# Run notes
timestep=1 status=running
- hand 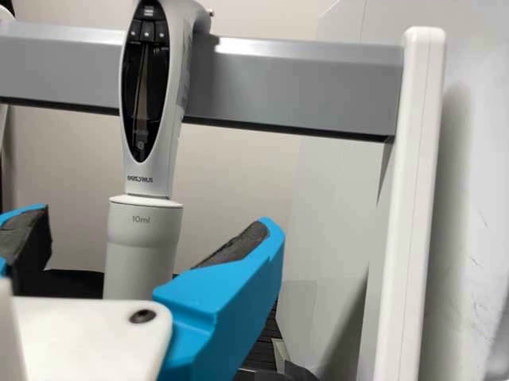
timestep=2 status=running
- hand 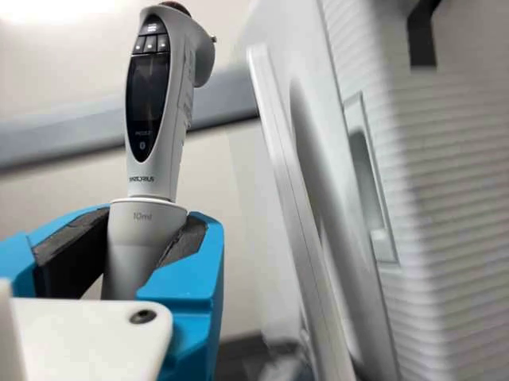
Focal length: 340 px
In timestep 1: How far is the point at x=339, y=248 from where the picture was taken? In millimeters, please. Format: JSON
{"result_mm": 324}
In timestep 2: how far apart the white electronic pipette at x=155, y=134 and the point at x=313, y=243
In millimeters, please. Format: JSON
{"result_mm": 145}
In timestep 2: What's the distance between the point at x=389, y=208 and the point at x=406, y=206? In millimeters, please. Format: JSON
{"result_mm": 11}
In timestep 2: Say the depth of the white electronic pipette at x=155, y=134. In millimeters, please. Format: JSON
{"result_mm": 118}
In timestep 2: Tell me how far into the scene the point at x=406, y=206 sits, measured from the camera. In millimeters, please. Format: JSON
{"result_mm": 204}
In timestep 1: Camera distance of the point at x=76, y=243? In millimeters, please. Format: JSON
{"result_mm": 1003}
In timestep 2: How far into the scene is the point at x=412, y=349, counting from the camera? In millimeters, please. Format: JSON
{"result_mm": 218}
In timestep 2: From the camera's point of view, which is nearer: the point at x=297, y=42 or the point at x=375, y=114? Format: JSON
{"result": "point at x=375, y=114"}
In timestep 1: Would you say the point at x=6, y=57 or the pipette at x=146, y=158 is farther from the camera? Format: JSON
{"result": "point at x=6, y=57"}
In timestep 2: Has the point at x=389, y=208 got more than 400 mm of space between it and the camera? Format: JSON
{"result": false}
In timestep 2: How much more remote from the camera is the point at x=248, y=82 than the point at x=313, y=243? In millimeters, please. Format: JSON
{"result_mm": 52}
